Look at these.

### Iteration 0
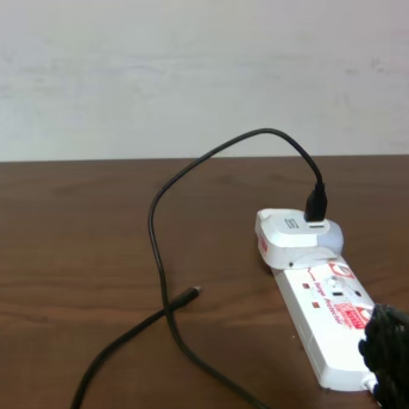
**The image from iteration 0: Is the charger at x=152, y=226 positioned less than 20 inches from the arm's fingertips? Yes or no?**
yes


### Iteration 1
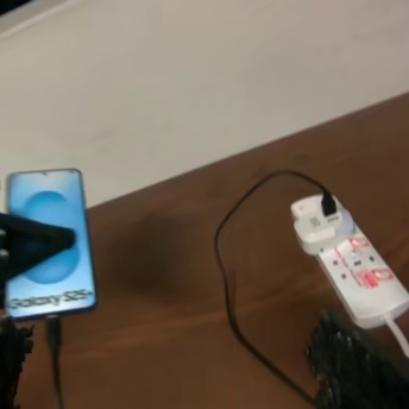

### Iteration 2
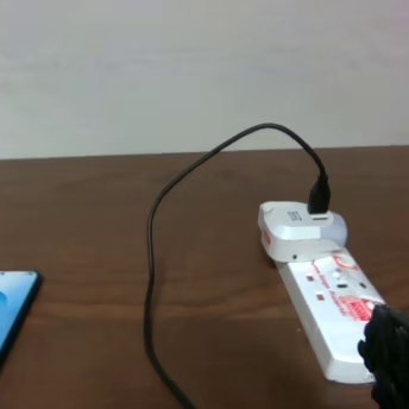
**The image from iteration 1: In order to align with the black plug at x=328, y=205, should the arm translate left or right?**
right

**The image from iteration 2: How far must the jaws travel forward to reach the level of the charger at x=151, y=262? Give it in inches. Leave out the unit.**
9.9

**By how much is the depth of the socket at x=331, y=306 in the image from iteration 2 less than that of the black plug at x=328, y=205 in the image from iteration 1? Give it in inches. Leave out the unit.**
7.6

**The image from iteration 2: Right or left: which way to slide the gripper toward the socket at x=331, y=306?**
right

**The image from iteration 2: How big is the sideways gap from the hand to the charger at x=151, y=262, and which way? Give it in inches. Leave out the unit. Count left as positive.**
0.3

